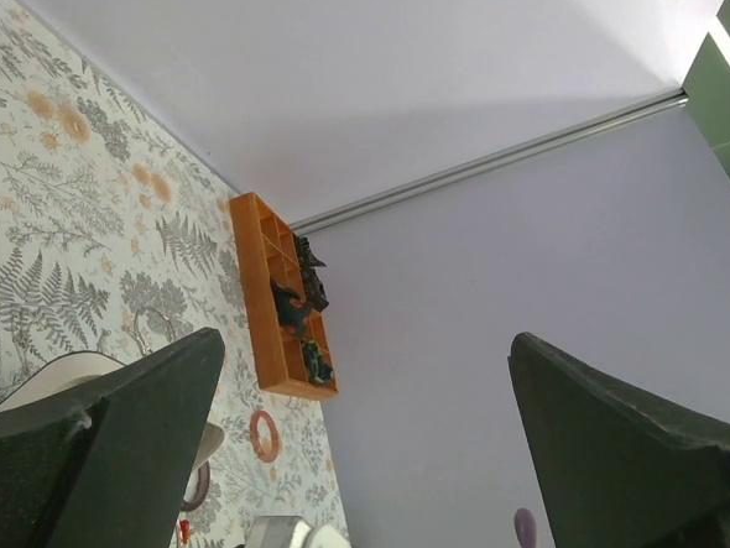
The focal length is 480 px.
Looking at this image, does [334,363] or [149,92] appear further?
[334,363]

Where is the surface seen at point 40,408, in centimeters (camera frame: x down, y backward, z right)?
(2.4, -8.5, -5.8)

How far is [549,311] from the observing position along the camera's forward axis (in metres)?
0.99

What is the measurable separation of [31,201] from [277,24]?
378 millimetres

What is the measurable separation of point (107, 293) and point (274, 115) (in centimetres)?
43.7

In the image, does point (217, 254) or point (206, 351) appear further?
point (217, 254)

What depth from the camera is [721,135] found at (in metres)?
1.74

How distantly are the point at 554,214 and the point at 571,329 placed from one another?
10.02 inches

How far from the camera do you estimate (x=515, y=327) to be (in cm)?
100.6

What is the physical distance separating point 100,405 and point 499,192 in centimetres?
108.9

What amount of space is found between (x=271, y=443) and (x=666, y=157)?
3.192 ft

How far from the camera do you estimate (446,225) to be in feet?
3.63

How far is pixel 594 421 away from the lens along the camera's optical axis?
9.3 centimetres

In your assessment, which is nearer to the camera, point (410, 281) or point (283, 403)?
point (283, 403)

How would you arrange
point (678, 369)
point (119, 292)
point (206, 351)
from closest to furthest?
point (206, 351) < point (119, 292) < point (678, 369)

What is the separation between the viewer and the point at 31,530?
6.9 centimetres

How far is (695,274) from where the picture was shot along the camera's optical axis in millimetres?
931

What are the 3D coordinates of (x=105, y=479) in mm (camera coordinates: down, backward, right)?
(37, -87, -47)

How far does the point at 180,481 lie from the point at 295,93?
726 millimetres

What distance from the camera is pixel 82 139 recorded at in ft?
1.72

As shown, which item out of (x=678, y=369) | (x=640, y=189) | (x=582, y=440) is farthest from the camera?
(x=640, y=189)

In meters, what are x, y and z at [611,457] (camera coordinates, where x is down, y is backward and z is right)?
(0.033, -0.086, 0.045)

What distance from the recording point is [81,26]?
563mm
